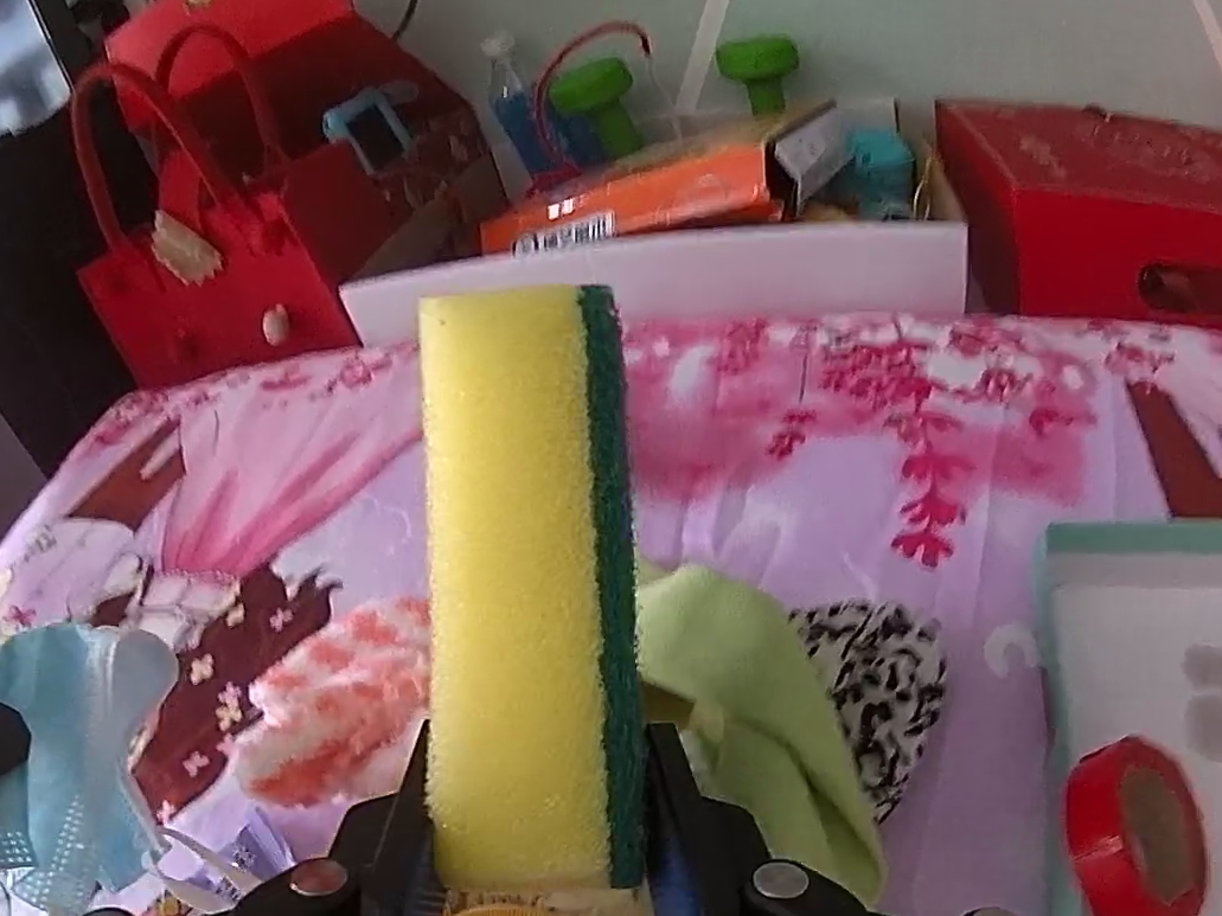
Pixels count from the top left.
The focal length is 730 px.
Question: When the sponge is moved to the red tape roll, does it go right or left in the photo?
Answer: right

Question: With the camera as the reference point, is the red box at (1095, 215) farther or closer than the red tape roll?
Answer: farther

Question: Is the sponge narrow enough for a parallel gripper with a 40 mm stroke? (Y/N)
Answer: Y

Question: in the frame, does the sponge sit left or right of the red box at (1095, 215)?
Answer: left

Question: does moving the sponge to the red box at (1095, 215) mean bringing it closer to the camera or farther from the camera?
Answer: farther

Question: With respect to the picture, does the red box at (1095, 215) head down or up to reach the sponge?
Answer: down

